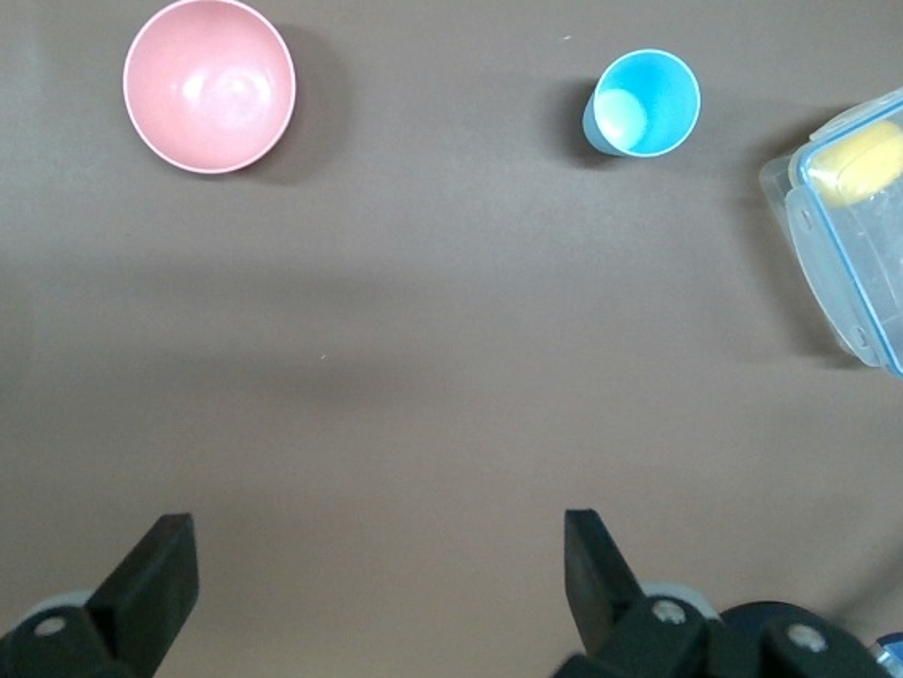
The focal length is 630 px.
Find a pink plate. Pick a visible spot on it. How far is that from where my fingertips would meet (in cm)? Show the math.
Where the fingertips would meet: at (382, 519), depth ≈ 16.4 cm
Pink plate: at (209, 68), depth ≈ 52.9 cm
Forward = object depth - fingertip depth = 52.9 - 16.4 = 36.5 cm
Right of the fingertips ≈ -17.0 cm
Down from the fingertips ≈ -24.8 cm
Total distance = √(forward² + right² + down²) = √(36.5² + (-17.0)² + (-24.8)²) = 47.3 cm
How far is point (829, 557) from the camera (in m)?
0.57
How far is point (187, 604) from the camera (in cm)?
14.6
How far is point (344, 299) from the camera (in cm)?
55.7
